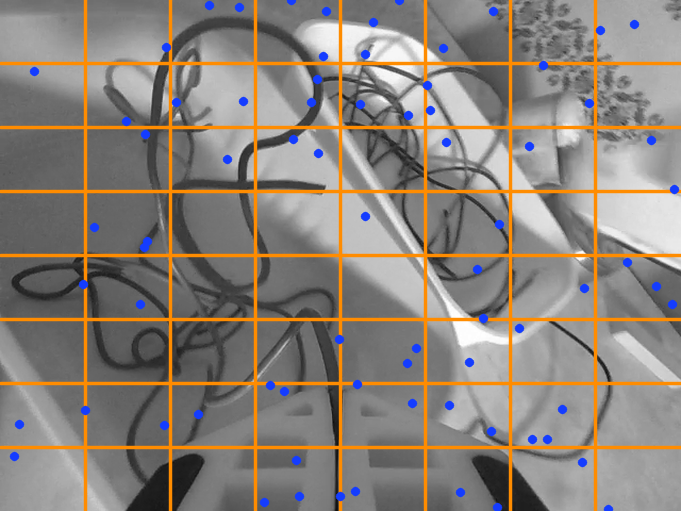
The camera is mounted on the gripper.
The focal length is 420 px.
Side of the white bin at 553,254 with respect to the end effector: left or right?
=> right
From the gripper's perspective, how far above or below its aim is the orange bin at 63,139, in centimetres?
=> up 3.3
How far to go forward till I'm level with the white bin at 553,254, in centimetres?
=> 21.5
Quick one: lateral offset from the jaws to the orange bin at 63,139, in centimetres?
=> left 14.2
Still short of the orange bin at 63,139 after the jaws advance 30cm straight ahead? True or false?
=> False
